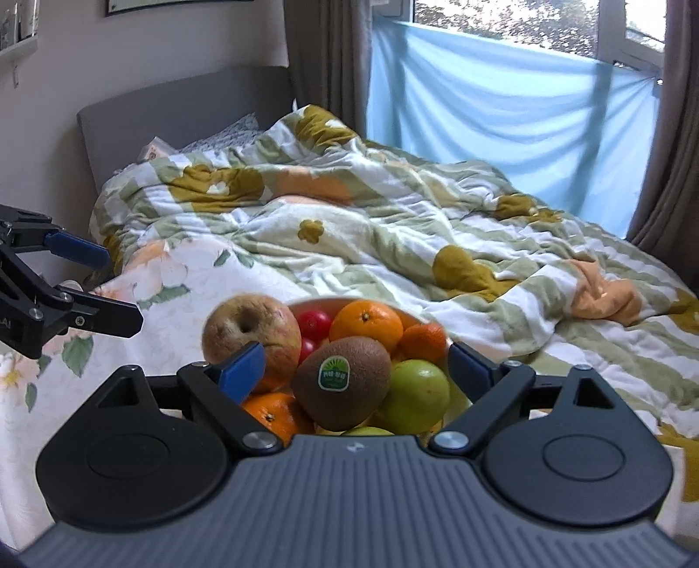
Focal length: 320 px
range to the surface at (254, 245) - 753 millimetres
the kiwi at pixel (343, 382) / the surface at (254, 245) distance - 633 millimetres
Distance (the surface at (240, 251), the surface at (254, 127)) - 1205 millimetres
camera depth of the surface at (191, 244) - 422 millimetres
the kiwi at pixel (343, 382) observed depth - 175 millimetres
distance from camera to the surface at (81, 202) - 911 millimetres
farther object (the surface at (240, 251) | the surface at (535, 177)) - the surface at (535, 177)
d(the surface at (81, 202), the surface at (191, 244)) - 977 millimetres
